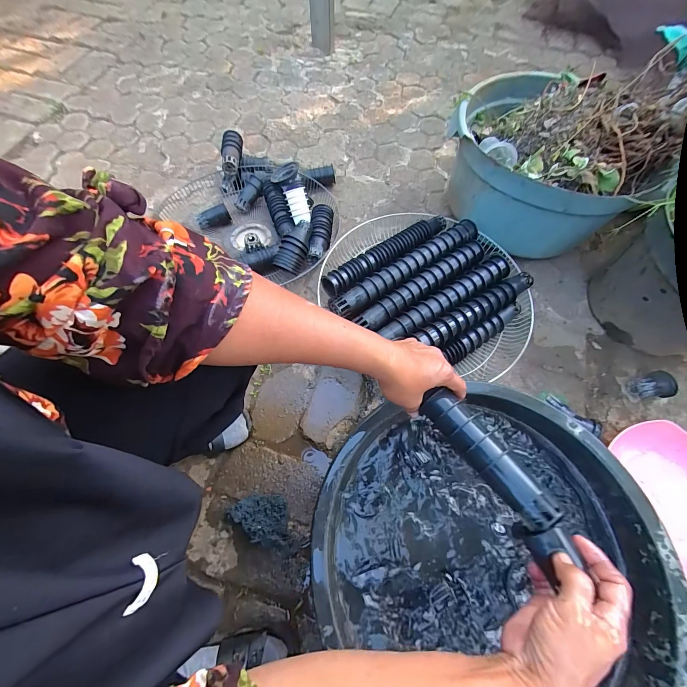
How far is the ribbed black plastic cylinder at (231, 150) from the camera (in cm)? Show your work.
Edge pixels: (233, 130), (229, 175)
Real size ≈ 12.2 cm
Size in the image = √((233 - 229)² + (175 - 130)²) = 45 px
Focal length ≈ 310 px
Distance from the camera = focal length × real size / size in the image = 310 × 12.2 / 45 = 84.0 cm
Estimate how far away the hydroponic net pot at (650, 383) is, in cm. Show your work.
Edge pixels: (628, 387), (678, 386)
Real size ≈ 10.0 cm
Size in the image = √((678 - 628)² + (387 - 386)²) = 50 px
Distance from the camera = focal length × real size / size in the image = 310 × 10.0 / 50 = 62.0 cm
